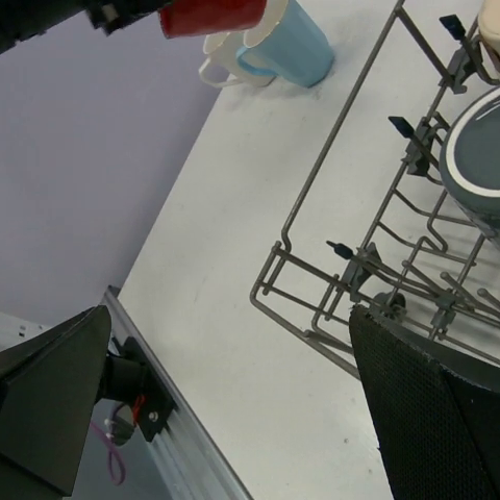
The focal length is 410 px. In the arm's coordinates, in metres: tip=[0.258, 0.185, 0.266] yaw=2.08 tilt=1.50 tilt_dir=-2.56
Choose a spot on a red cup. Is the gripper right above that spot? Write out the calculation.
Red cup: at (186, 18)
Spot straight below the gripper: (493, 413)
Offset right in the picture ≈ -0.046 m
Offset up in the picture ≈ 0.275 m
Picture right, in the arm's axes = (cos(yaw), sin(yaw)) = (cos(2.08), sin(2.08)) = (-0.487, 0.873)
Picture up, in the arm's axes = (-sin(yaw), cos(yaw)) = (-0.873, -0.487)
Move = offset right × picture right + offset up × picture up = -0.046 × (-0.487, 0.873) + 0.275 × (-0.873, -0.487) = (-0.218, -0.174) m
Target = tip + move = (0.258, 0.185) + (-0.218, -0.174) = (0.040, 0.011) m
Distance to move = √((-0.218)² + (-0.174)²) = 0.279 m
Lined up (within 0.02 m)? 0.279 ≥ 0.02, so no
